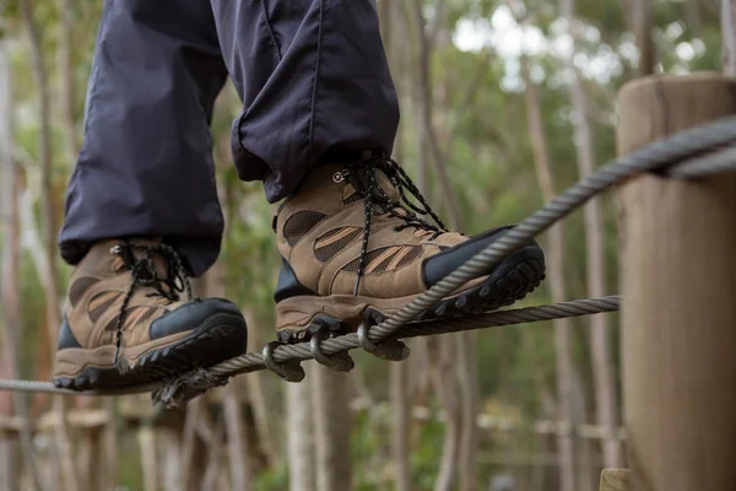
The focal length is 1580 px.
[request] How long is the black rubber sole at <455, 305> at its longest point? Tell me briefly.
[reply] About 0.9 ft.
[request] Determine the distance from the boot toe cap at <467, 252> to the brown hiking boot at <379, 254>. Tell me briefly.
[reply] Approximately 0.4 ft.
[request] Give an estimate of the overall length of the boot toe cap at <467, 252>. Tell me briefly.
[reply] Somewhere around 0.4 ft.
